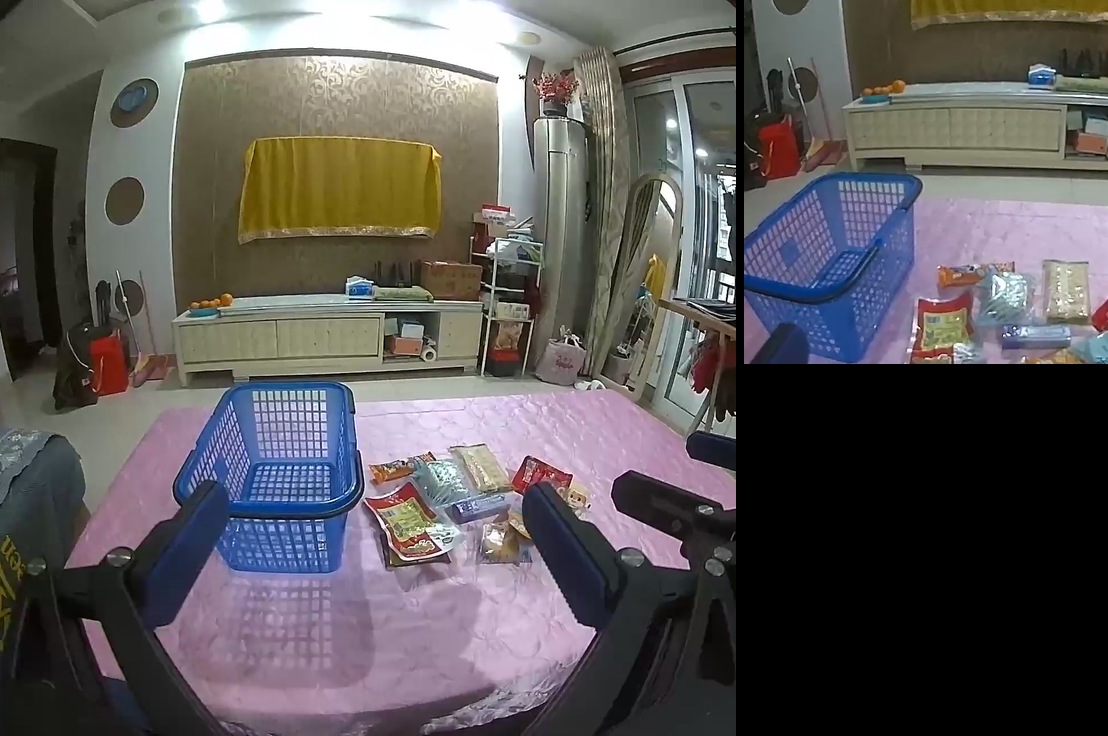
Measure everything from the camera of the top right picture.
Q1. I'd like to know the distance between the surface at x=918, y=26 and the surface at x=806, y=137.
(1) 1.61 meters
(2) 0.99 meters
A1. 2

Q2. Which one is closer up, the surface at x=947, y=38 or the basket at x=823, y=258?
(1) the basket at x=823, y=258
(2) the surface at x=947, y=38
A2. 1

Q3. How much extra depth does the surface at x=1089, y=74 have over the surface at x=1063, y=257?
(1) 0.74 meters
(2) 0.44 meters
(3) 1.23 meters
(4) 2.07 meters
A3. 3

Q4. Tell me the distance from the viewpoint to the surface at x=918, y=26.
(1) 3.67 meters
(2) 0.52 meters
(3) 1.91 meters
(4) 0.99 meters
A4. 3

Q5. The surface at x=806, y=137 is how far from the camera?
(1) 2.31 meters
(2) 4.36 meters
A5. 1

